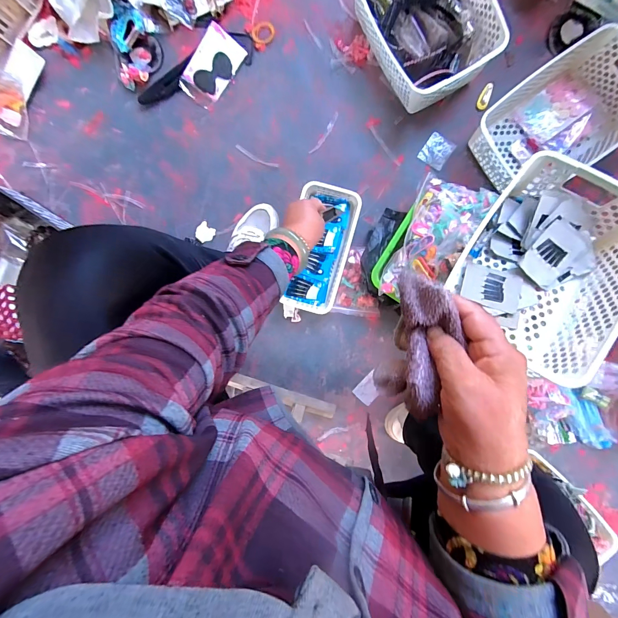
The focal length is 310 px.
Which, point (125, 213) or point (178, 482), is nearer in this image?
point (178, 482)

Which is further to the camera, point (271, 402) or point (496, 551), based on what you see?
point (271, 402)

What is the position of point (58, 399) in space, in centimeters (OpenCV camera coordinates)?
(-12.7, 4.6, 15.8)

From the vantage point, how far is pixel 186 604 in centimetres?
11.6

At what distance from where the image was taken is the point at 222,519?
161 mm

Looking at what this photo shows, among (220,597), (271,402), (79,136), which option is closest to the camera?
(220,597)

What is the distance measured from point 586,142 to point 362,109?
0.484 m

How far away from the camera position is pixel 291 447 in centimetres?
25.7

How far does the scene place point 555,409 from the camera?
2.248ft

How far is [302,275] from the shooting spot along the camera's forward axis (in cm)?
68.9

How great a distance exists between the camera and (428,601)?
0.203 metres

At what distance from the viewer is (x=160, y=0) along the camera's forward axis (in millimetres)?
671

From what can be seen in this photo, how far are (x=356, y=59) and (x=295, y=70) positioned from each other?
0.438ft

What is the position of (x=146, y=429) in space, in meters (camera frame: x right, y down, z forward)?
(-0.093, 0.069, 0.180)

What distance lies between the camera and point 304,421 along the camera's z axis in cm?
75.4

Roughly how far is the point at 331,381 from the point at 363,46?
74.4 centimetres

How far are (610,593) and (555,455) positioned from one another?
0.391 metres

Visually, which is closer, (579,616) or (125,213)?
(579,616)

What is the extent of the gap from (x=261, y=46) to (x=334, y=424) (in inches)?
34.50

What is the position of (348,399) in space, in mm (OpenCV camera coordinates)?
(94, 216, 741)

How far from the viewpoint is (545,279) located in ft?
1.571

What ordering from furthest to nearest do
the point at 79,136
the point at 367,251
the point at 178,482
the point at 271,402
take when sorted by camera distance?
the point at 79,136 → the point at 367,251 → the point at 271,402 → the point at 178,482

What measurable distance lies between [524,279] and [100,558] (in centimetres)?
56.7
